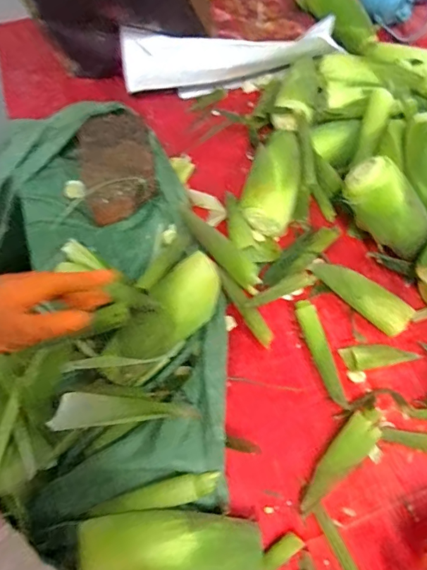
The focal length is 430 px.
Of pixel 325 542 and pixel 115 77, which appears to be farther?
pixel 115 77

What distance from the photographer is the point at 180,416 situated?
1.715 feet

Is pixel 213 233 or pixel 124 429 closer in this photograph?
pixel 124 429

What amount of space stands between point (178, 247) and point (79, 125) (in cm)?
28.7

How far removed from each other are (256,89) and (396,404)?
62.2 centimetres

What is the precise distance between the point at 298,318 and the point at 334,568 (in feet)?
1.000

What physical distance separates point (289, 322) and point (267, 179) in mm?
214

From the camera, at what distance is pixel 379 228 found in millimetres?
591

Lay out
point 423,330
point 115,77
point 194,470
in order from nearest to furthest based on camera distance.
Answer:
point 194,470 < point 423,330 < point 115,77

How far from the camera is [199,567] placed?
43.7 cm

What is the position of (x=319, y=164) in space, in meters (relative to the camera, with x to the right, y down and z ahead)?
(0.174, -0.196, 0.697)

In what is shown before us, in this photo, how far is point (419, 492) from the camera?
1.710 feet

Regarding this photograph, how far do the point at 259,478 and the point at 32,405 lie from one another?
35.4 centimetres

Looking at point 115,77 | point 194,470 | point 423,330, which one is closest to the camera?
point 194,470

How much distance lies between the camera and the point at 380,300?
59.6cm

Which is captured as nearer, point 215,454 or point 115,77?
point 215,454

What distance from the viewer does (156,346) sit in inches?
22.01

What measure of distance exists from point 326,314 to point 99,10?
65.3 centimetres

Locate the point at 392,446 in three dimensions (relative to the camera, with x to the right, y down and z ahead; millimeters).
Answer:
(232, 207, 541)

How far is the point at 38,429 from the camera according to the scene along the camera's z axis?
2.142 ft

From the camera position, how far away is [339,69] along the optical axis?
2.548 ft

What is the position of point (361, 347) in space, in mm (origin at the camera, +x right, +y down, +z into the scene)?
(206, 87, 589)

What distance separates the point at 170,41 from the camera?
758 mm
